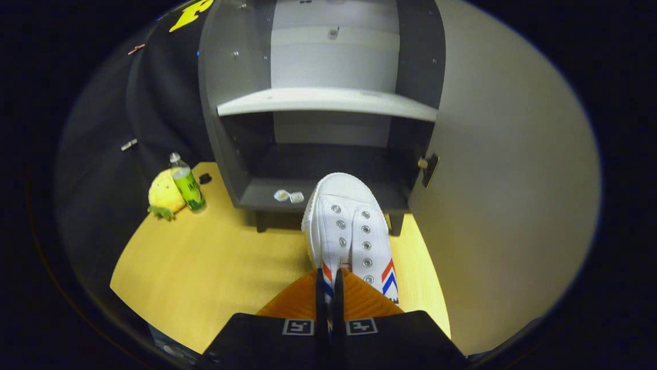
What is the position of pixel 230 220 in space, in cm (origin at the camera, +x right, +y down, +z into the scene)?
(-26.2, 10.6, 44.6)

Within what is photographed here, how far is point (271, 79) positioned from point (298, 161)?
27.9 cm

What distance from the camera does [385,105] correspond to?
23.4 cm

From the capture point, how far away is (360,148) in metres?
0.546

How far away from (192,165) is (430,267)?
0.990 m

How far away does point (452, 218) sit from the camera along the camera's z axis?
20.6 centimetres

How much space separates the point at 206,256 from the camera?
0.345 meters

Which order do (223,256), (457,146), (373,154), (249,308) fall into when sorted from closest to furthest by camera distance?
1. (457,146)
2. (249,308)
3. (223,256)
4. (373,154)

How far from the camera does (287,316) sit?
73 mm

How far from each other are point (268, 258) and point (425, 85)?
0.514 meters

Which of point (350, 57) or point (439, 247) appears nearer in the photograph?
point (439, 247)

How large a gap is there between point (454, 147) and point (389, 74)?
35.4cm

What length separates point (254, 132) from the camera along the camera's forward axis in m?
0.396

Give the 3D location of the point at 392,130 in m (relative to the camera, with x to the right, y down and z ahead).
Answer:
(0.182, -0.179, 0.494)

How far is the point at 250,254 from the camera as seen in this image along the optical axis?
36.8 centimetres

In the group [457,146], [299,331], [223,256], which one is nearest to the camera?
[299,331]

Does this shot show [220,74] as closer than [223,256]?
Yes

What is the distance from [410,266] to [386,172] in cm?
25.7

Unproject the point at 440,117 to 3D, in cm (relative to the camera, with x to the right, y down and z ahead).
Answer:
(16.4, -11.7, 22.6)

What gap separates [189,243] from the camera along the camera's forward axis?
14.60 inches

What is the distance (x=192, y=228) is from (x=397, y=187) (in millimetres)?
544

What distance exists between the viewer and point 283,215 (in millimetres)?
476
